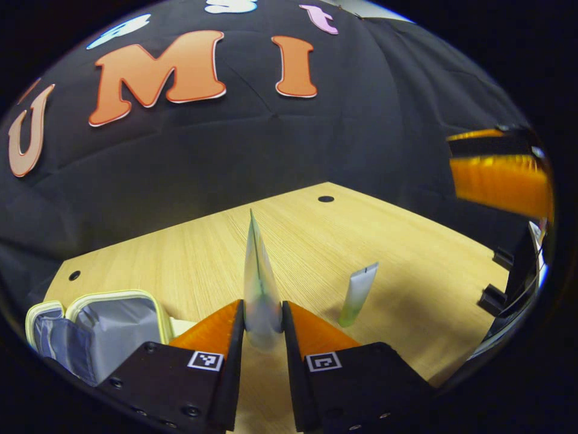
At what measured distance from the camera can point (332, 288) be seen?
0.995 feet

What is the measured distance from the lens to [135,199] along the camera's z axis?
41.8 cm

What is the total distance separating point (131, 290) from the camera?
0.190 meters

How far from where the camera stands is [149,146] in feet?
1.227

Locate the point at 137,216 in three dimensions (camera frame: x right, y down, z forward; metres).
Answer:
(-0.448, -0.004, 0.445)

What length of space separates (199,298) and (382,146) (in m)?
0.992

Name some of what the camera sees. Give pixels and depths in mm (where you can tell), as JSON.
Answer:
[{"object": "wooden table", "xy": [410, 241], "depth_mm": 402}, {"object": "pale skin care tube", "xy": [259, 283]}, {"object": "small suitcase", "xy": [118, 328]}]

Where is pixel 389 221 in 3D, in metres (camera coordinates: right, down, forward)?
(0.286, 0.013, 0.496)

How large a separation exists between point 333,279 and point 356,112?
0.740 m

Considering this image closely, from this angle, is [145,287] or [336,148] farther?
[336,148]

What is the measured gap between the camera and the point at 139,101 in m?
0.287

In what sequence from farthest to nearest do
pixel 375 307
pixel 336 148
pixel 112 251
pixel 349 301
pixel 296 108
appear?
1. pixel 336 148
2. pixel 296 108
3. pixel 112 251
4. pixel 375 307
5. pixel 349 301

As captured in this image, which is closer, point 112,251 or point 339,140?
point 112,251

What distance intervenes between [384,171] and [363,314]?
0.837 meters

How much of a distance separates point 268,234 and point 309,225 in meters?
0.113

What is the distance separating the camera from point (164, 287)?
29.6 cm

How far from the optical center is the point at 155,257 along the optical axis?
0.385 metres

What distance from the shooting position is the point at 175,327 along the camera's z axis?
163 mm
